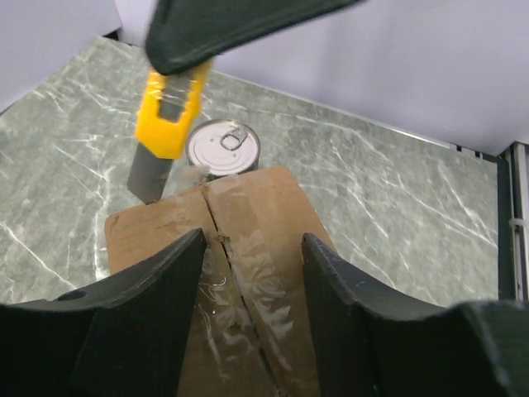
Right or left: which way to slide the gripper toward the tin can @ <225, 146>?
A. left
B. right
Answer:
A.
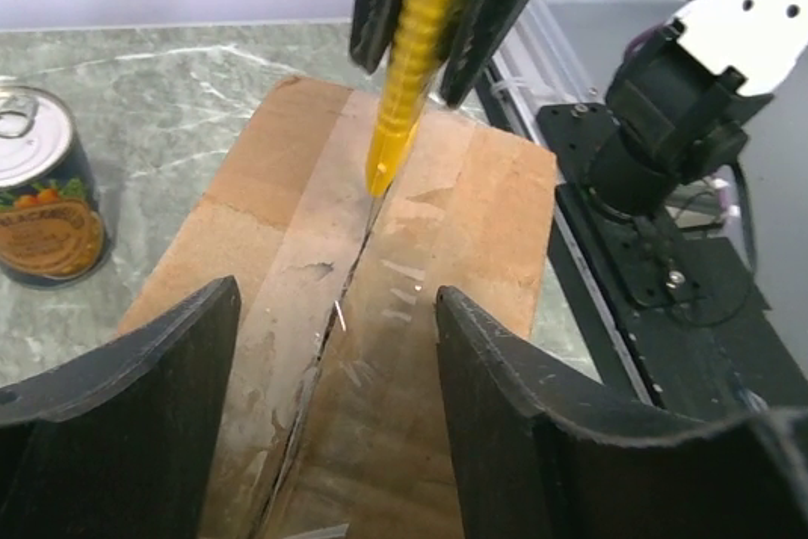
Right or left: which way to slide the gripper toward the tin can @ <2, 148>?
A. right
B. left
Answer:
B.
